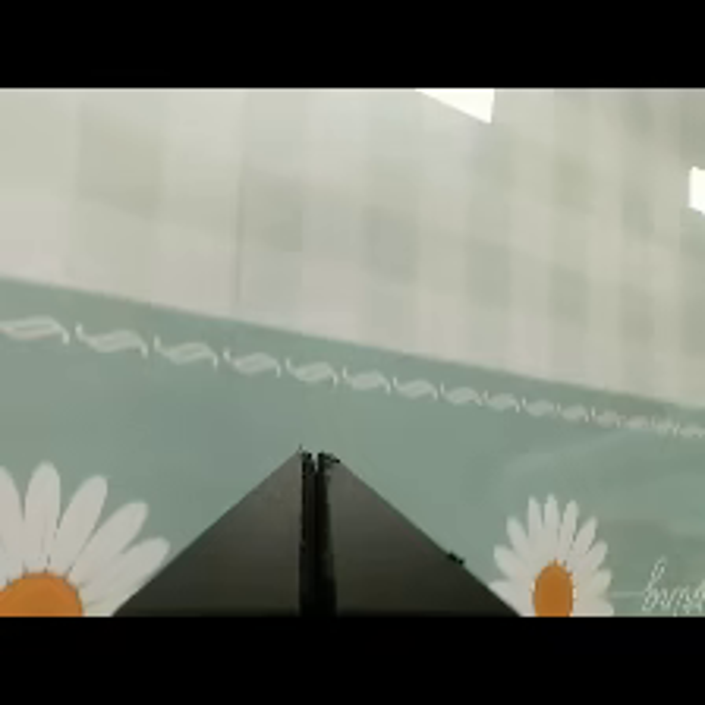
- point (253,404) distance from point (577,250) (inches): 10.6
- point (253,404) z-depth (inches): 14.2
- point (391,338) camera distance (inches): 16.2
- point (668,111) observed depth (inches): 23.2
- depth of point (26,350) (inches): 11.9
- depth of point (577,250) (inches): 20.1
